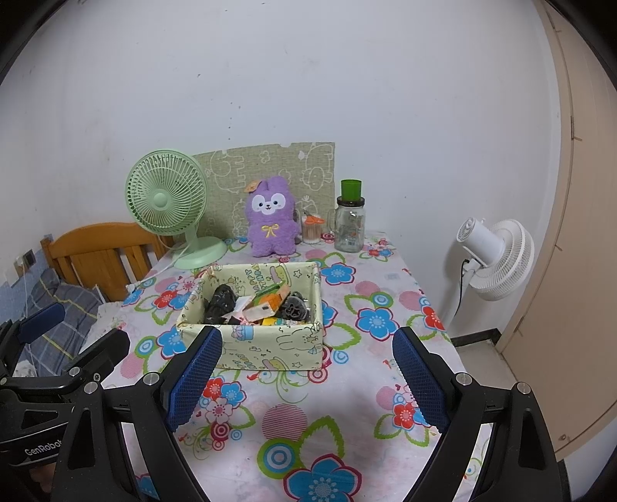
Would it be wrong to deny that the green desk fan near (166, 185) is to the left of the green cap near (350, 187), from the camera's perspective?
Yes
After swapping the purple plush toy near (273, 229) with the green desk fan near (166, 185), is the green desk fan near (166, 185) on the left or right side of the purple plush toy near (273, 229), as seen by the camera?
Right
Would turning the camera right reduce the error in centring the white fan near (500, 263)?
Yes
Told to pick the object farther left in the photo, which should the robot choose: the white fan near (500, 263) or the green cap near (350, 187)?
The green cap
